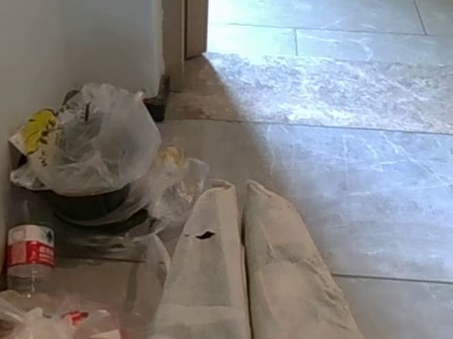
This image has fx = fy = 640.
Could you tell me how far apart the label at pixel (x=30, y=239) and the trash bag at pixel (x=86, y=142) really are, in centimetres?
15.9 cm.
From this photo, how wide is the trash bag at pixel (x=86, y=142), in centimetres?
21.4 cm.
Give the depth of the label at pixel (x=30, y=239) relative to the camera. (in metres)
0.915 m.
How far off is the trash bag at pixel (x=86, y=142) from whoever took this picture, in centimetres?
91.2 cm.
